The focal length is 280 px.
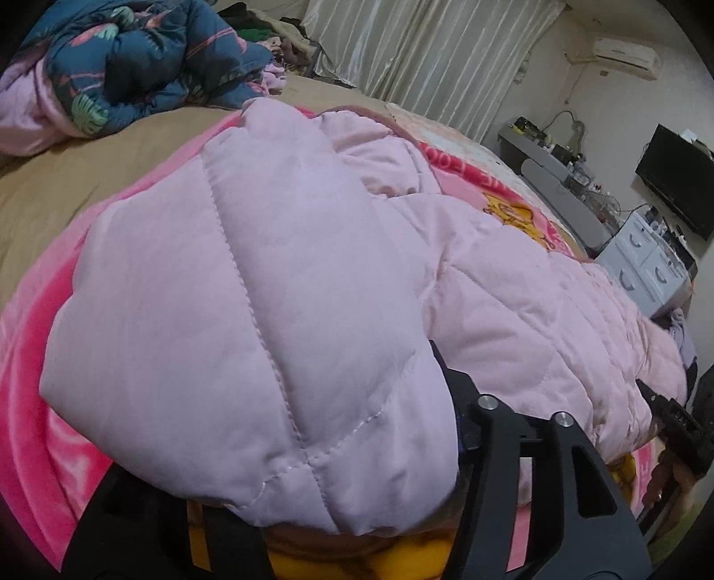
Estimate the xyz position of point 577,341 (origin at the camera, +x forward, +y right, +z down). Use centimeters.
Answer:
(11.8, 12.7, 3.3)

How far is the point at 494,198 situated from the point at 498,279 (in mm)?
602

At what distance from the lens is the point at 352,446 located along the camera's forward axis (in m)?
0.06

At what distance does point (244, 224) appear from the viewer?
0.235 feet

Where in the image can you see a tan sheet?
(58, 179)

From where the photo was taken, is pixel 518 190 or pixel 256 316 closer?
pixel 256 316

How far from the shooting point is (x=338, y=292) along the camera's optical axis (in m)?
0.07

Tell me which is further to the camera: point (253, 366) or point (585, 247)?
point (585, 247)

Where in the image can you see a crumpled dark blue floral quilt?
(134, 58)

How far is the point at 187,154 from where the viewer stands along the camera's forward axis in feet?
1.11

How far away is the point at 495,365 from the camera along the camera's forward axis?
109 mm

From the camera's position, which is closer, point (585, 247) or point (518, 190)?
point (518, 190)

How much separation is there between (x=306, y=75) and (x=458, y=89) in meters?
1.48

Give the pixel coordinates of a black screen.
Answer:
(678, 179)

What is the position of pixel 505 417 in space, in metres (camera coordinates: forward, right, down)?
(0.065, 0.043, 0.039)

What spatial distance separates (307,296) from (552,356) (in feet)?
0.40

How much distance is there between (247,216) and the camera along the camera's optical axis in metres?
0.07

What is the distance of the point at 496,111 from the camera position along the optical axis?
215.4 cm

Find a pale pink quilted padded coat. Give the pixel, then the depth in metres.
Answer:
(277,286), 0.066 metres

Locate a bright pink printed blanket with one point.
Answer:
(40,437)

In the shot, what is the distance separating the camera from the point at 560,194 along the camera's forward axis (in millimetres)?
1533

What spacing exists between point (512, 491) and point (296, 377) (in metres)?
0.06
